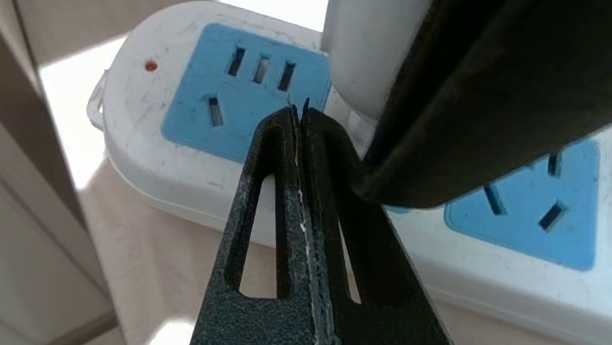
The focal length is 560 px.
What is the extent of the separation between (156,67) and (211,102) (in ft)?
0.065

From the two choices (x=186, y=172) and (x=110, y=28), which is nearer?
(x=186, y=172)

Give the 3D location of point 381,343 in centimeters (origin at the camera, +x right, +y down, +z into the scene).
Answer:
(1.0, 2.3, 7.8)

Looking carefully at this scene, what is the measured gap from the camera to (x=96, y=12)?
0.721ft

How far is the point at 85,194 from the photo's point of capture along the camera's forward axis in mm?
185

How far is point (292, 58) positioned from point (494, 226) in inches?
2.64

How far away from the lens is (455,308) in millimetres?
170

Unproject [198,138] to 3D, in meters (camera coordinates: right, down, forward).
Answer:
(-0.028, -0.009, 0.146)

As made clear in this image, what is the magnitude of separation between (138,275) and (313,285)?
0.104 metres

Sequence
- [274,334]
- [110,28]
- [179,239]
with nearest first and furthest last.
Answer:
[274,334]
[179,239]
[110,28]

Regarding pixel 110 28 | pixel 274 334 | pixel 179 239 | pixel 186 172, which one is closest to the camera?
pixel 274 334

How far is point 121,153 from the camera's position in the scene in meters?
0.147

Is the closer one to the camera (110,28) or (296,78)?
(296,78)

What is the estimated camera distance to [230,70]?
15.3 cm

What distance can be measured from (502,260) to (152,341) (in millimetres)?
99

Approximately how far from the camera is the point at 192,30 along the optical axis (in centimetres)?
15.8

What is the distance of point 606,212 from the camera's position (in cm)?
15.0

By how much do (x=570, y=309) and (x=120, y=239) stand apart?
0.128 metres

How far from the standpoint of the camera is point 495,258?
5.65 inches

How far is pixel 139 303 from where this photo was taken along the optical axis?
16.9 centimetres

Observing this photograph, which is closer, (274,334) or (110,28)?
(274,334)

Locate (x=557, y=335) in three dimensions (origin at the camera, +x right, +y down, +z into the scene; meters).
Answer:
(0.065, 0.043, 0.158)

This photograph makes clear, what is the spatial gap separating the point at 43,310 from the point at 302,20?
602mm
